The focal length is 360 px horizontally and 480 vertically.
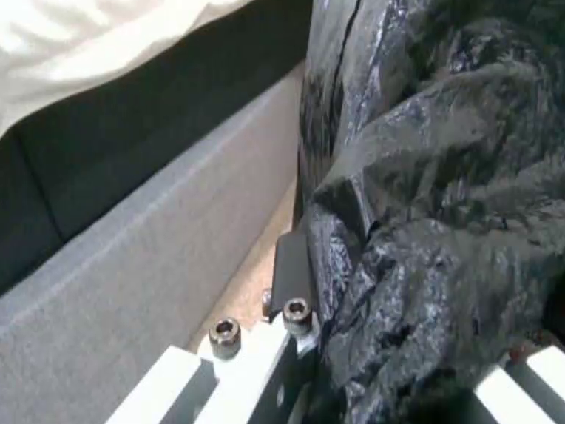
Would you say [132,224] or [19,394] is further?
[132,224]

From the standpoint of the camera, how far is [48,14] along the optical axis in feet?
1.011

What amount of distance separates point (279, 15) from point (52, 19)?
0.416 m

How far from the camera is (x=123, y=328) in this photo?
1.431ft

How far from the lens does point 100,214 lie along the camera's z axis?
17.22 inches

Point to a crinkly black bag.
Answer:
(458, 172)

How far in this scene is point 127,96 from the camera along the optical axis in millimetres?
436

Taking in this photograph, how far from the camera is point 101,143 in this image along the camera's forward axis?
0.421 meters

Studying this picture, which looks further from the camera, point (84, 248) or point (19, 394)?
point (84, 248)

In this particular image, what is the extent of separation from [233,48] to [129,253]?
28.5 centimetres

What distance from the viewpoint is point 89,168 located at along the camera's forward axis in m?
0.416

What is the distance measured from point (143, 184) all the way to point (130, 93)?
89 mm

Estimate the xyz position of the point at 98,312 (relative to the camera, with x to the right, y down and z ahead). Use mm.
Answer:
(-206, 85, 410)

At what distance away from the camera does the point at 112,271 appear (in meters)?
0.417

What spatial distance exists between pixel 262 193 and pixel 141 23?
1.090 feet

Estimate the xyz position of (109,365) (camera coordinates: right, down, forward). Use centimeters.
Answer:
(-20.3, 13.6, 42.7)

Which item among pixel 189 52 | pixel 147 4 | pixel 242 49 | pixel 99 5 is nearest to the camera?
pixel 99 5

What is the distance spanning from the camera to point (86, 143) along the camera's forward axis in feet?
1.335
